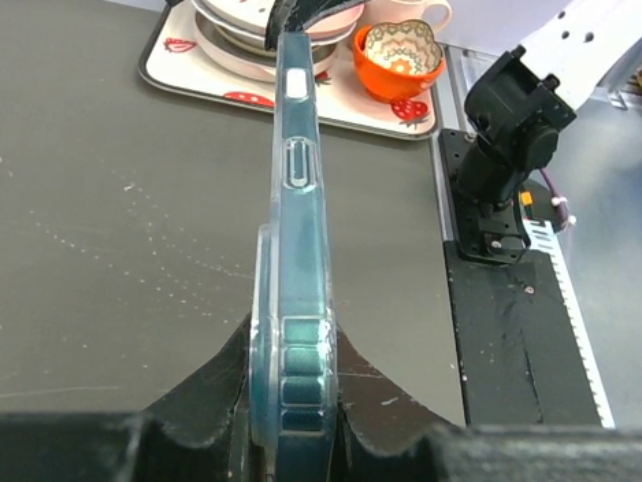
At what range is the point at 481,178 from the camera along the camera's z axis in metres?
0.554

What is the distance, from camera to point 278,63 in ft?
0.514

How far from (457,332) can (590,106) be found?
0.489m

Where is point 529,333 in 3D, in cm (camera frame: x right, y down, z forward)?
(18.6, 8.3, 48.9)

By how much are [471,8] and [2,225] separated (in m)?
0.671

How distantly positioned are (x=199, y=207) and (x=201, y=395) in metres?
0.427

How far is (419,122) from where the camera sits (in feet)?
2.149

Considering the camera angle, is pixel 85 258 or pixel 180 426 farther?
pixel 85 258

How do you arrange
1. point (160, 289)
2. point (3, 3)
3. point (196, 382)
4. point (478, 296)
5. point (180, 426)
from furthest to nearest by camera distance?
1. point (3, 3)
2. point (478, 296)
3. point (160, 289)
4. point (196, 382)
5. point (180, 426)

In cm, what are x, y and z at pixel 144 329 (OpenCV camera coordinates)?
(-13.7, 6.9, 40.6)

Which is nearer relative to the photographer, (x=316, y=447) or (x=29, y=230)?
(x=316, y=447)

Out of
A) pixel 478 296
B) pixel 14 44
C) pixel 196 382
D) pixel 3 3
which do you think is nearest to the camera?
pixel 196 382

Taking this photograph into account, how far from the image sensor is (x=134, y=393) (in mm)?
372

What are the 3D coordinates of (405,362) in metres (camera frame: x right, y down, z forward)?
(0.070, 0.100, 0.444)

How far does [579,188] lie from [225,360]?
645 millimetres

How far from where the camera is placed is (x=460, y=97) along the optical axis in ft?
2.398

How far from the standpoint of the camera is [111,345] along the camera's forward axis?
39.1 cm

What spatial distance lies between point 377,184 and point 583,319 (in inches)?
9.44

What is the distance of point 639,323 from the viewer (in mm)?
529

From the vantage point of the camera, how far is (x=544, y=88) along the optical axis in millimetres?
464

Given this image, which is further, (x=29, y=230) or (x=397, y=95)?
(x=397, y=95)

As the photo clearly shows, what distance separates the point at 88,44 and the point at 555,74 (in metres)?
0.510

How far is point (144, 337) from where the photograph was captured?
1.316ft
